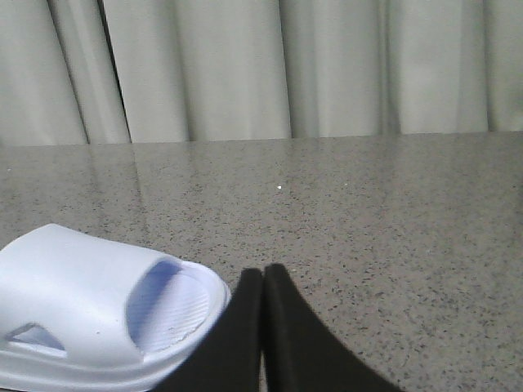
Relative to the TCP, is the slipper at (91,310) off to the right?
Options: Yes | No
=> No
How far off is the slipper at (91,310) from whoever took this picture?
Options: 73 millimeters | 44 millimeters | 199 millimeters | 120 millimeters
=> 199 millimeters
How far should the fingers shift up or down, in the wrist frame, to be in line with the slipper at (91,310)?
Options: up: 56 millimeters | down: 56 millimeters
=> down: 56 millimeters
